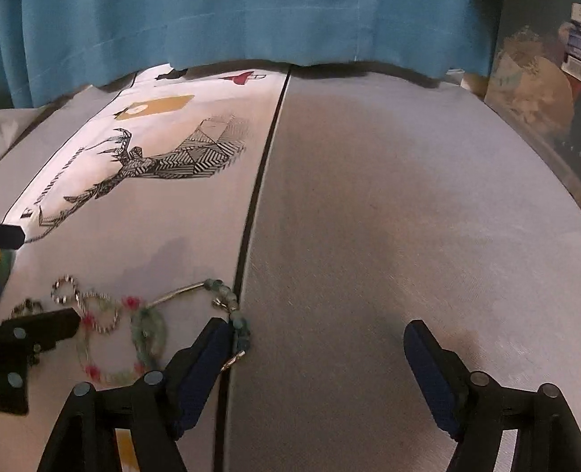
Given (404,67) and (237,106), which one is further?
(404,67)

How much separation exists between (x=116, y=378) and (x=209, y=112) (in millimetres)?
284

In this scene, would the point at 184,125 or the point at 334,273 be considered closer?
the point at 334,273

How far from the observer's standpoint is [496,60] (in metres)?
0.314

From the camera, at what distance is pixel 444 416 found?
0.200 feet

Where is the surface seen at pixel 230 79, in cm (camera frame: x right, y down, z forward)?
(-9.8, -24.6, 37.7)

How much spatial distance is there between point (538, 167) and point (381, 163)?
226 mm

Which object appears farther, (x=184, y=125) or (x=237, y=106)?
(x=237, y=106)

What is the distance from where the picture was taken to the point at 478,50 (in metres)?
0.335

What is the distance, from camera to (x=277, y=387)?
0.349 ft

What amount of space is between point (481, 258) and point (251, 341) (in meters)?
0.150

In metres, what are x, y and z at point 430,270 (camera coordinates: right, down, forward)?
(0.081, 0.020, 0.144)

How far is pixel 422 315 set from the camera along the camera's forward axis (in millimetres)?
126

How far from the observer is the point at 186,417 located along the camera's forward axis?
6.5cm

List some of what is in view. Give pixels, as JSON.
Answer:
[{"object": "bangle", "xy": [234, 320]}, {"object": "blue curtain", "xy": [243, 3]}]

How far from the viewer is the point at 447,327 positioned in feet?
0.395

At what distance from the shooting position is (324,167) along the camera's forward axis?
0.209 m

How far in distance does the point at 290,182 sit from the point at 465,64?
0.467m
